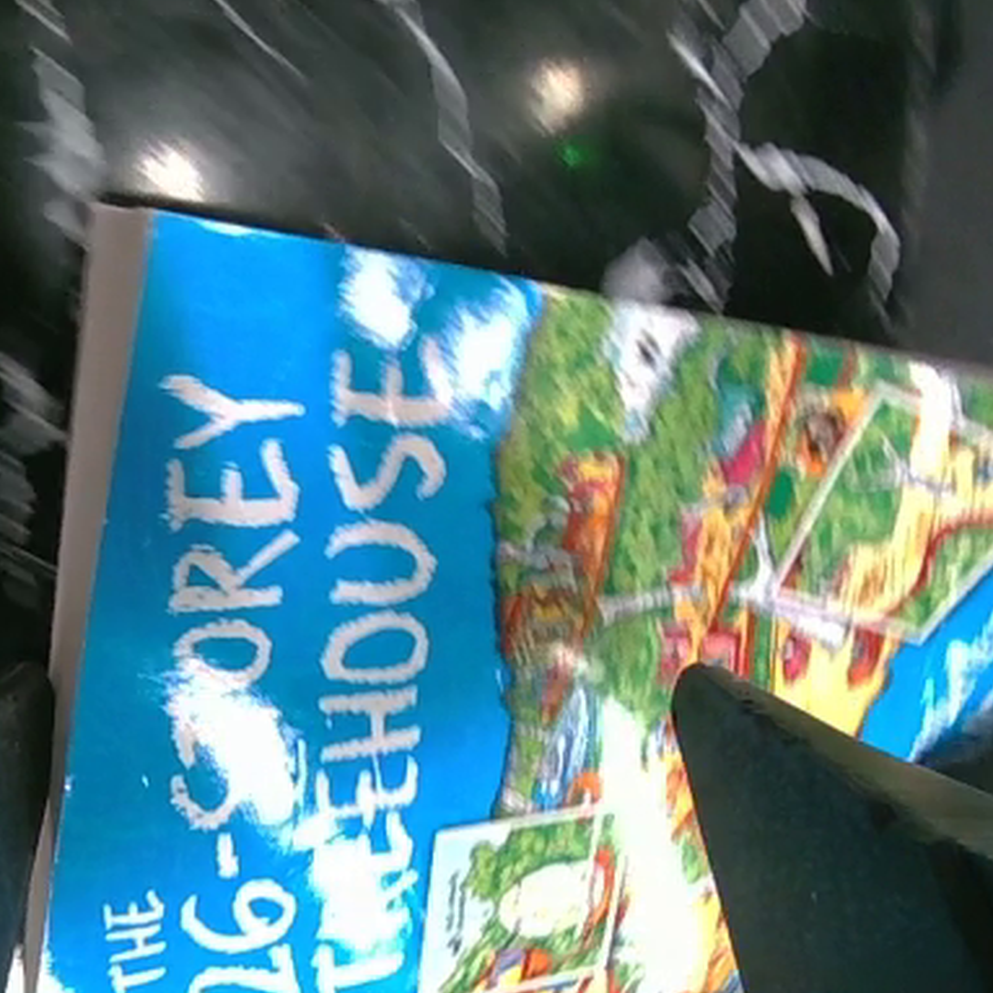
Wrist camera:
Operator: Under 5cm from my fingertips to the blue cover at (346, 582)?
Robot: yes
